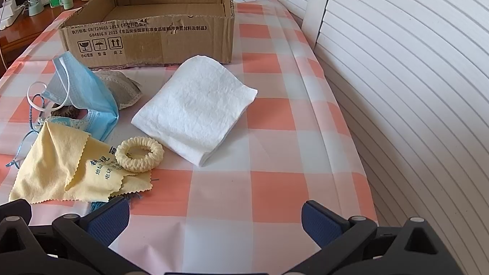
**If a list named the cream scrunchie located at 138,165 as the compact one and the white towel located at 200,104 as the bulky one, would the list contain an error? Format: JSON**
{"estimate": "no"}

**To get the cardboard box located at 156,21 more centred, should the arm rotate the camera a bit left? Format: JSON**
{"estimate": "yes"}

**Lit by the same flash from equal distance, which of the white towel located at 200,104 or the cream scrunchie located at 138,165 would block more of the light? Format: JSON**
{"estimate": "the white towel"}

